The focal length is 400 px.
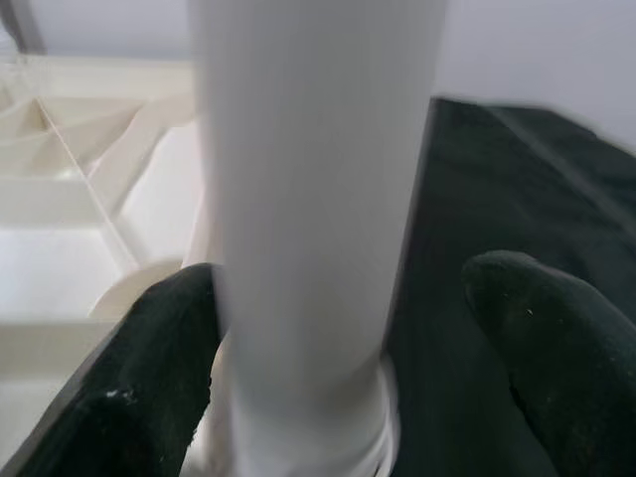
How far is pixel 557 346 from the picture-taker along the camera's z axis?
68 mm

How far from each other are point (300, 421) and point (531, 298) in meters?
0.051

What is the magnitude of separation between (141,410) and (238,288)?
2.2 cm

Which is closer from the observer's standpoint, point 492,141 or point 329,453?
point 329,453

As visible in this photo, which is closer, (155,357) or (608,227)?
(155,357)

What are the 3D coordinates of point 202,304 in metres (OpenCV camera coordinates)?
(-0.022, 0.013, 0.077)

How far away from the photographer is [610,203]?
1.006 feet

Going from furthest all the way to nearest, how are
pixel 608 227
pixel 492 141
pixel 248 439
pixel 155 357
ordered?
pixel 492 141, pixel 608 227, pixel 248 439, pixel 155 357

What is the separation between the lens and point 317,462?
84mm

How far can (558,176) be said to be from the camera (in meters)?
0.348

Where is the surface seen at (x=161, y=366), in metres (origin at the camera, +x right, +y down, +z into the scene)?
(-0.024, 0.021, 0.063)

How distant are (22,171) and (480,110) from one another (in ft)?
1.471

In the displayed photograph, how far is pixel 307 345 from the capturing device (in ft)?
0.221

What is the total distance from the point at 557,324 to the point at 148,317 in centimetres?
7.0

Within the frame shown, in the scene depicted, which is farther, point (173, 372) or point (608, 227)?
point (608, 227)

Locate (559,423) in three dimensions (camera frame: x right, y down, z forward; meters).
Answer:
(0.040, 0.031, 0.065)

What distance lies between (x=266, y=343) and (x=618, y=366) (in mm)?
53

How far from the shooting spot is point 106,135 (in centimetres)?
32.5

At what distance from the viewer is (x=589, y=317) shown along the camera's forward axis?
0.064 meters

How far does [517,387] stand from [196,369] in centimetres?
6.2

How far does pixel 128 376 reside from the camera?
57 mm

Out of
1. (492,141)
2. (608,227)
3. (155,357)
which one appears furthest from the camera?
(492,141)

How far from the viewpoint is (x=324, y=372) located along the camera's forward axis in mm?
72
